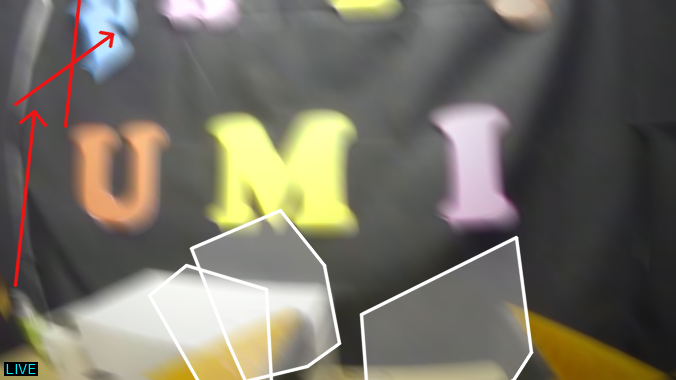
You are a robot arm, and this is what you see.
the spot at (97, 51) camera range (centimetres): 90
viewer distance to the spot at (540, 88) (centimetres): 78
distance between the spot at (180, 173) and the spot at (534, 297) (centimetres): 95
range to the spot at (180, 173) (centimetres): 91
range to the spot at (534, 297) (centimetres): 80
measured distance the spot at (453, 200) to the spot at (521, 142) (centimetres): 22
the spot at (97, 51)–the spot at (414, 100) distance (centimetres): 95
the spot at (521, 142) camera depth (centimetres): 80
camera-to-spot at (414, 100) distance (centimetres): 85
